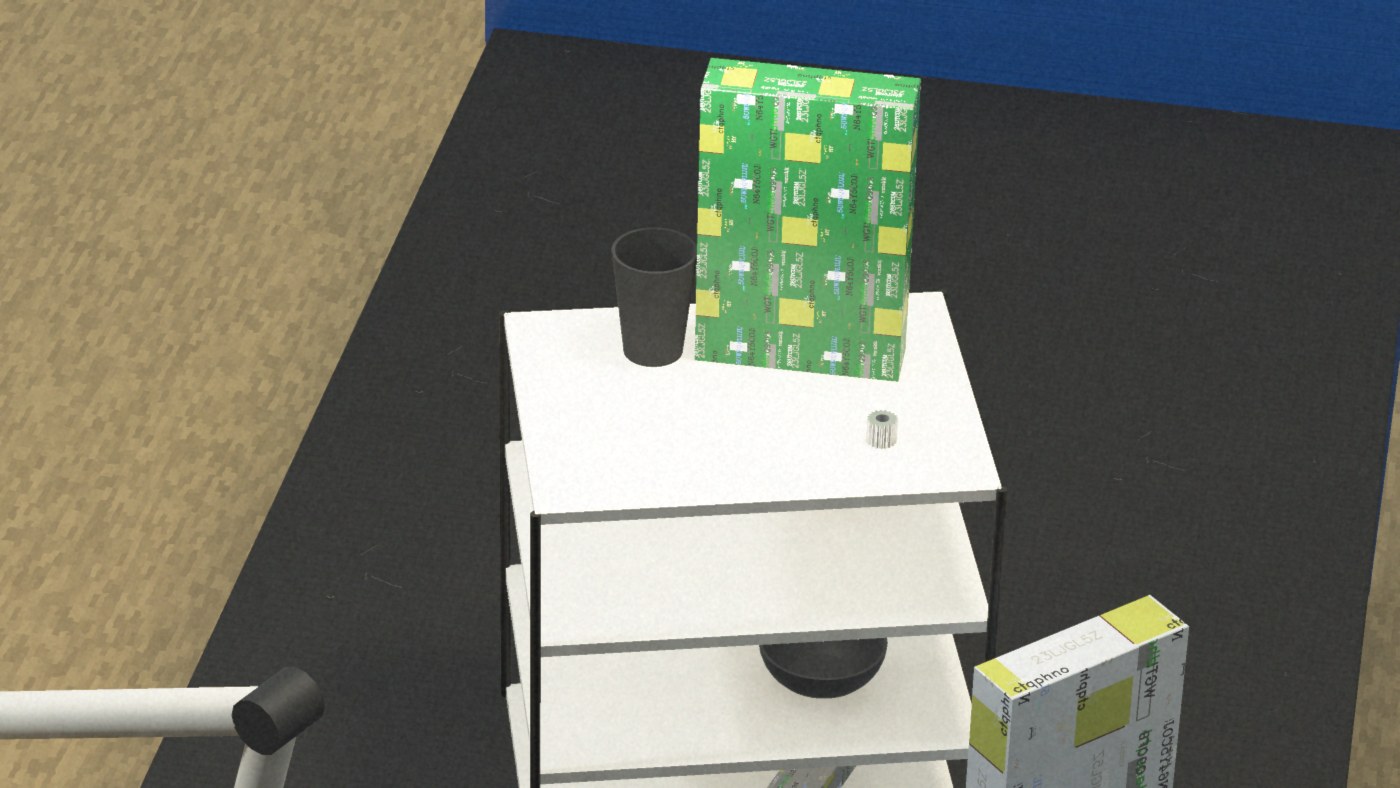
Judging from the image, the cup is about 12 centimetres long.
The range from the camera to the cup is 394 centimetres.
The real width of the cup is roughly 6 centimetres.
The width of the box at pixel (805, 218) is 19 centimetres.
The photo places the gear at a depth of 388 centimetres.
